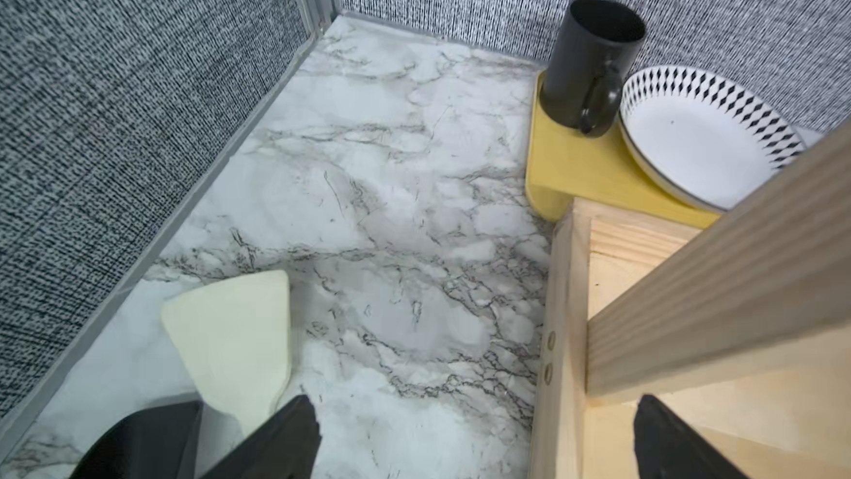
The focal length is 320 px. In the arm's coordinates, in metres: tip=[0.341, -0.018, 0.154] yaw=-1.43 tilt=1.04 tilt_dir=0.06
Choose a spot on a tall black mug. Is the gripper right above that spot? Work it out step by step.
Tall black mug: pixel (614, 28)
Where the gripper would land: (440, 428)
Error right in the picture ~ 0.159 m
Error up in the picture ~ 0.330 m
Picture right, in the arm's axes = (cos(yaw), sin(yaw)) = (cos(-1.43), sin(-1.43)) = (0.140, -0.990)
Picture up, in the arm's axes = (-sin(yaw), cos(yaw)) = (0.990, 0.140)
Move = error right * picture right + error up * picture up = 0.159 * (0.140, -0.990) + 0.330 * (0.990, 0.140) = (0.349, -0.111) m
Target = tip + move = (0.341, -0.018) + (0.349, -0.111) = (0.690, -0.129) m
Length of the move = sqrt(0.349**2 + (-0.111)**2) = 0.366 m
Lined up (within 0.02 m)? 0.366 >= 0.02, so no
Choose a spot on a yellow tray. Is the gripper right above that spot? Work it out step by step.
Yellow tray: pixel (572, 166)
Where the gripper would land: (440, 428)
Error right in the picture ~ 0.126 m
Error up in the picture ~ 0.219 m
Picture right, in the arm's axes = (cos(yaw), sin(yaw)) = (cos(-1.43), sin(-1.43)) = (0.140, -0.990)
Picture up, in the arm's axes = (-sin(yaw), cos(yaw)) = (0.990, 0.140)
Move = error right * picture right + error up * picture up = 0.126 * (0.140, -0.990) + 0.219 * (0.990, 0.140) = (0.234, -0.094) m
Target = tip + move = (0.341, -0.018) + (0.234, -0.094) = (0.575, -0.112) m
Length of the move = sqrt(0.234**2 + (-0.094)**2) = 0.252 m
Lined up (within 0.02 m)? 0.252 >= 0.02, so no
